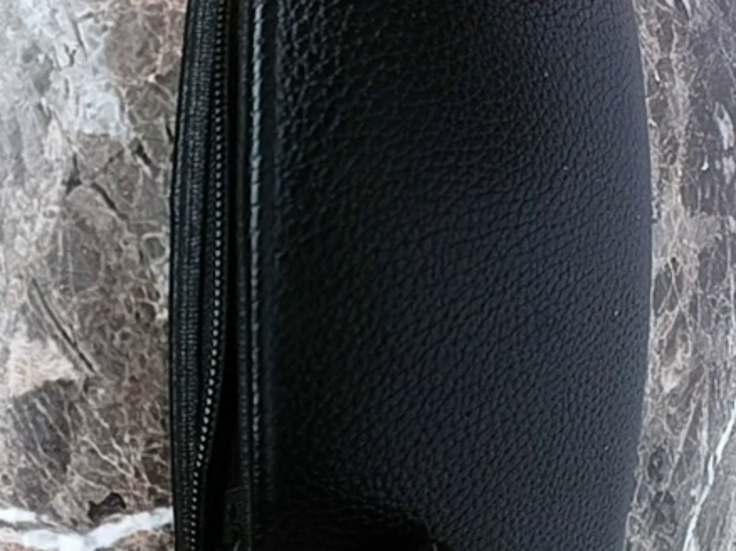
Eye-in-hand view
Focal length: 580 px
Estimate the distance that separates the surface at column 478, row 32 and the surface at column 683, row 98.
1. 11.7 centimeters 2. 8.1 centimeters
1
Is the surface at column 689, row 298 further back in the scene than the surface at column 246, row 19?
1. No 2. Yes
2
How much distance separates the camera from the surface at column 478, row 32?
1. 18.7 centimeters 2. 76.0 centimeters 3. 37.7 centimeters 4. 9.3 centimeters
4
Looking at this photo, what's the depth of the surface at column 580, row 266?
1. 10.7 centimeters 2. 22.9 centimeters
1
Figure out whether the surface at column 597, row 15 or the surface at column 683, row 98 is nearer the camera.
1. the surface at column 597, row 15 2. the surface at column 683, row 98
1
